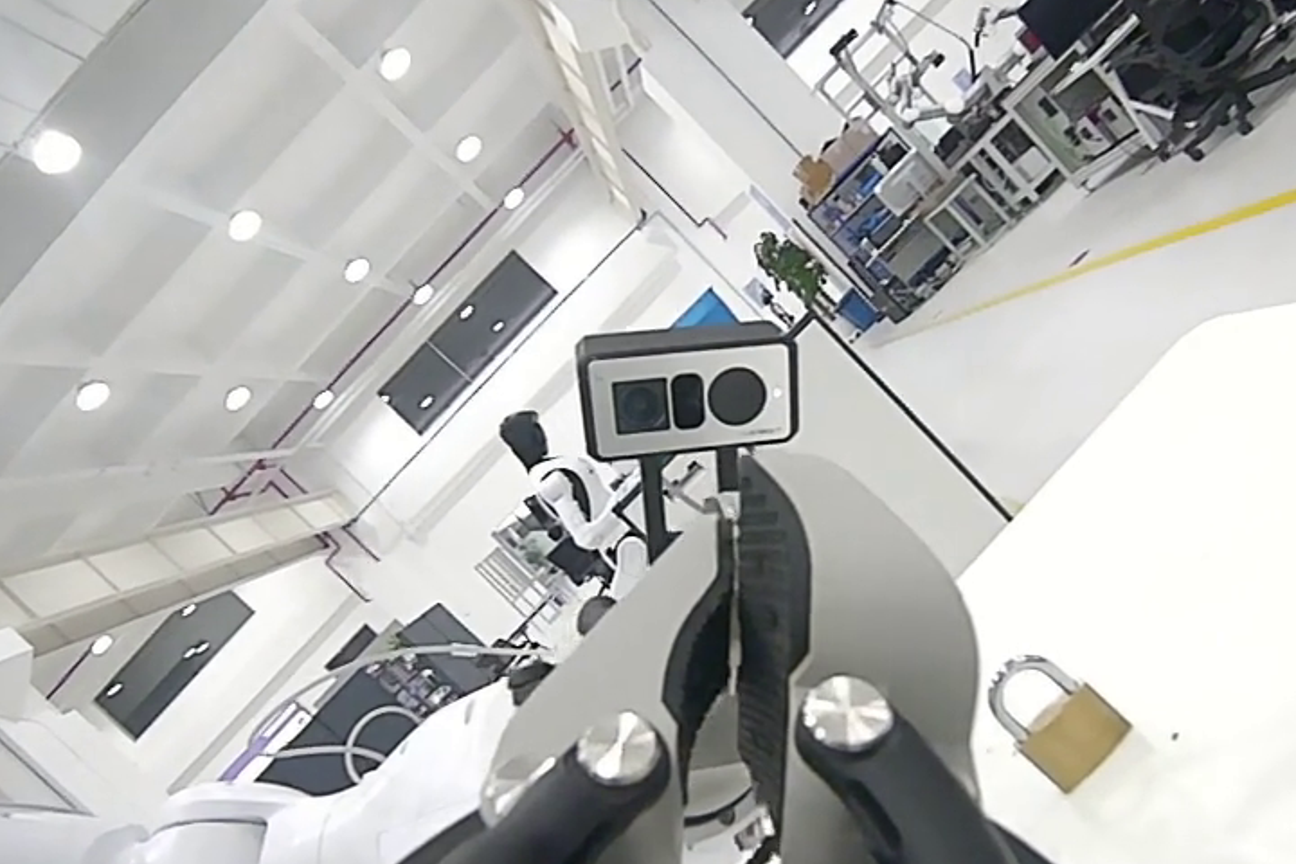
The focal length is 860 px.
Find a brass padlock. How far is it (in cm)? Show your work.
Location: (1080, 731)
Edge pixels: (1018, 747), (1083, 683)
Size in the image = sqrt((1083 - 1018)^2 + (747 - 683)^2) = 91 px
True size: about 4.2 cm
Distance from the camera = focal length * true size / size in the image = 860 * 4.2 / 91 = 39.7 cm
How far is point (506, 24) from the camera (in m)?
5.55
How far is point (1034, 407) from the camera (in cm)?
328.3
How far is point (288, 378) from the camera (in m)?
6.54
